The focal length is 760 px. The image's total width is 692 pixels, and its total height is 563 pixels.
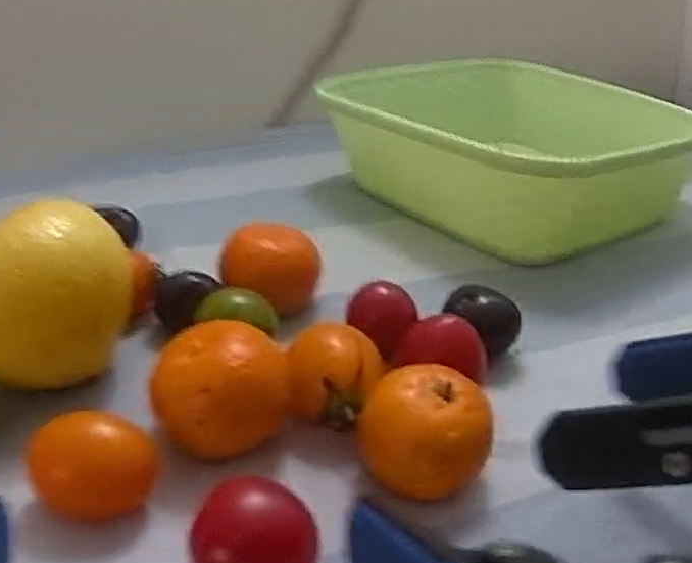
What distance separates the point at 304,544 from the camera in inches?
6.61

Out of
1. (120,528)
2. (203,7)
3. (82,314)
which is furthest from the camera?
(203,7)

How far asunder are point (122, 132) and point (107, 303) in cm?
29.3

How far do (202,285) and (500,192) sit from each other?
12.9cm

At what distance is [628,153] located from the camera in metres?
0.304

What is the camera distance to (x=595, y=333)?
283 millimetres

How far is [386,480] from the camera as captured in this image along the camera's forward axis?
0.200m

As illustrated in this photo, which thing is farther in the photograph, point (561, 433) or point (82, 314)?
point (82, 314)

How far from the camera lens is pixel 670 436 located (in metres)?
0.146

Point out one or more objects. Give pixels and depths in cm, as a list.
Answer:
- green stem (341, 414): 21.7 cm
- big yellow citrus (36, 292): 20.8 cm
- red tomato (253, 537): 16.4 cm

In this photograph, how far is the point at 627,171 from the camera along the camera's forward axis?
311 mm

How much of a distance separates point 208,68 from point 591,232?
28.5 centimetres

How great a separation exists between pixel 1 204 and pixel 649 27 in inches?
22.73

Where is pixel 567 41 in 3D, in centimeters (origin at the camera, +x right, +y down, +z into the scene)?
(19.6, -20.3, 61.3)

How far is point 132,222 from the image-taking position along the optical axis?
317 millimetres

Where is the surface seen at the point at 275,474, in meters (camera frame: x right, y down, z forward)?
(-0.019, 0.054, 0.209)

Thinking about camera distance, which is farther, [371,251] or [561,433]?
[371,251]

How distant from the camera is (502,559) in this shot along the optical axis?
10.1 centimetres
